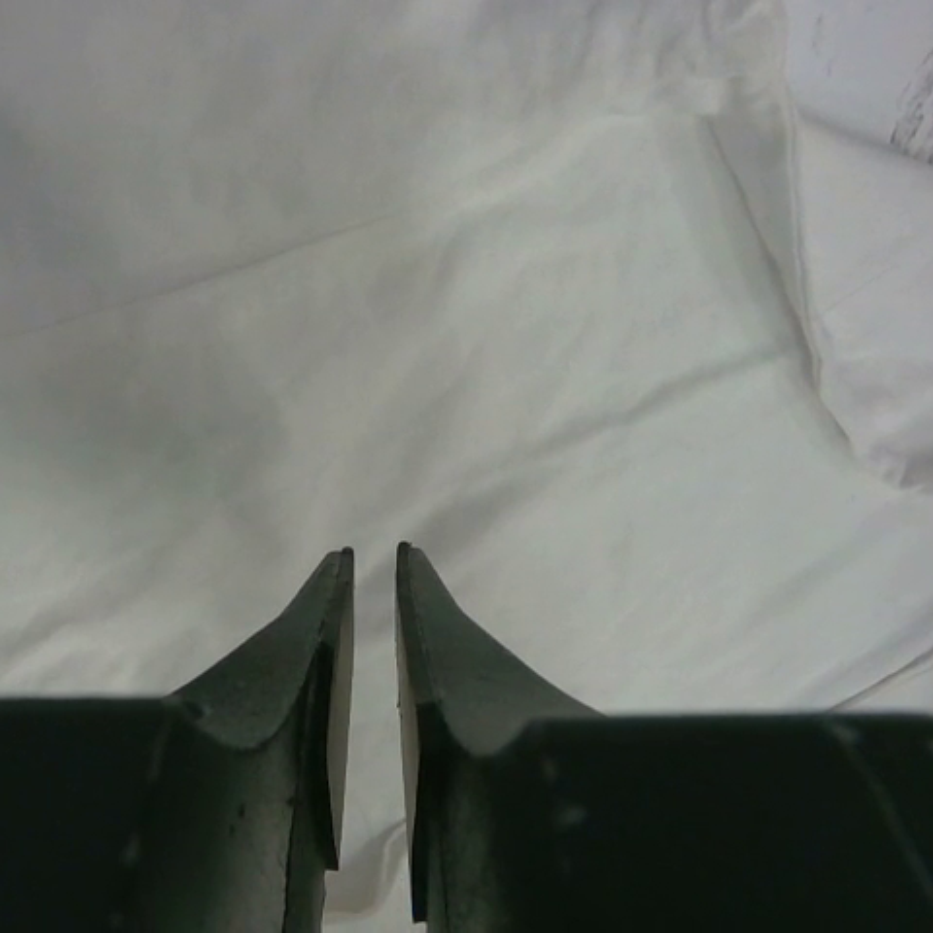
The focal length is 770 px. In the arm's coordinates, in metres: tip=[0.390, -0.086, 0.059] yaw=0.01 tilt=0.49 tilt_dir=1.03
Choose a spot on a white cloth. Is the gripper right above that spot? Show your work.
White cloth: at (150, 306)
Where the gripper would land: (321, 457)
Offset right in the picture ≈ -0.036 m
Offset up in the picture ≈ 0.041 m
Picture right, in the arm's axes = (cos(yaw), sin(yaw)) = (cos(0.01), sin(0.01)) = (1.000, 0.010)
Picture up, in the arm's axes = (-sin(yaw), cos(yaw)) = (-0.010, 1.000)
Move = offset right · picture right + offset up · picture up = -0.036 · (1.000, 0.010) + 0.041 · (-0.010, 1.000) = (-0.036, 0.041) m
Goal = tip + move = (0.390, -0.086) + (-0.036, 0.041) = (0.354, -0.045) m
Length of the move = √((-0.036)² + 0.041²) = 0.055 m
Lined up (within 0.02 m)? 0.055 ≥ 0.02, so no
